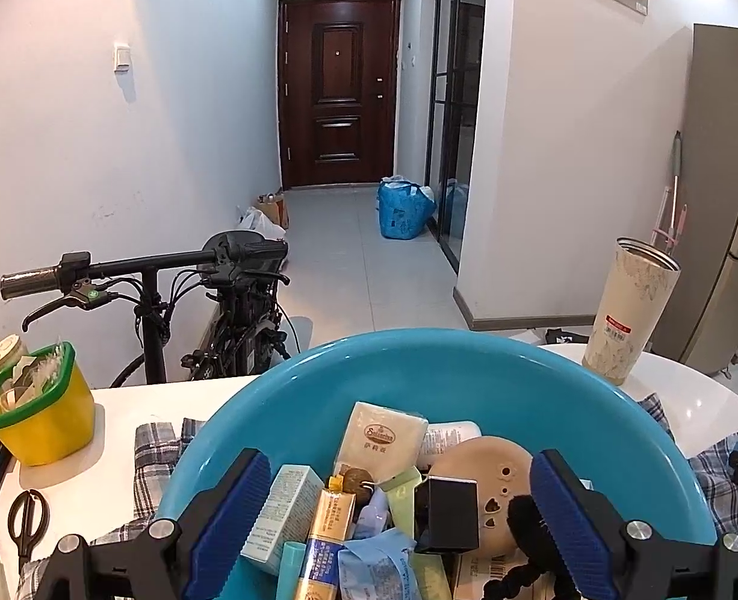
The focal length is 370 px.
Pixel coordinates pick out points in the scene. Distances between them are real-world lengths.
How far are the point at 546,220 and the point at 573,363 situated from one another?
135.0 cm

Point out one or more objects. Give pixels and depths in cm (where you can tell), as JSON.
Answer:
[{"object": "floral tumbler", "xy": [633, 312], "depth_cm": 32.1}, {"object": "teal plastic basin", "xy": [257, 415], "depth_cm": 23.8}, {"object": "gold-and-blue tube", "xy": [321, 559], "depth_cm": 15.8}, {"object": "yellow tub", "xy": [43, 409]}, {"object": "beige round case", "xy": [489, 475], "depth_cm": 20.5}, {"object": "black box", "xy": [452, 514], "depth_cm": 16.9}]

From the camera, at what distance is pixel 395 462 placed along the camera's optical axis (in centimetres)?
25.5

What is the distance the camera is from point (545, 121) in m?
1.192

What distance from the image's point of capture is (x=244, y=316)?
1020 mm

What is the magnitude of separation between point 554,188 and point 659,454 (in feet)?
4.621

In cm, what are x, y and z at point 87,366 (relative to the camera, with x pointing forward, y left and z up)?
(73.4, 72.5, -13.6)

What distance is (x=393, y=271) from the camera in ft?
7.270

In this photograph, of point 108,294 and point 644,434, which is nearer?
point 644,434

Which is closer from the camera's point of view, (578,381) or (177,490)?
(177,490)

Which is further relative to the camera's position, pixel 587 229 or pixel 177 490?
pixel 587 229

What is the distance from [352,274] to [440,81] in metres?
1.591

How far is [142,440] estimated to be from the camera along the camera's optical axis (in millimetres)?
277

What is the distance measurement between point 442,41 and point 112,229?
2.453 meters

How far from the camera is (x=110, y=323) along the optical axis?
865mm

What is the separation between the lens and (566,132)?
3.974ft

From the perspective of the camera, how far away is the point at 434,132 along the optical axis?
265.4 centimetres

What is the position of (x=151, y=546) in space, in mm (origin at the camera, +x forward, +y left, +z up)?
(57, 50, -51)
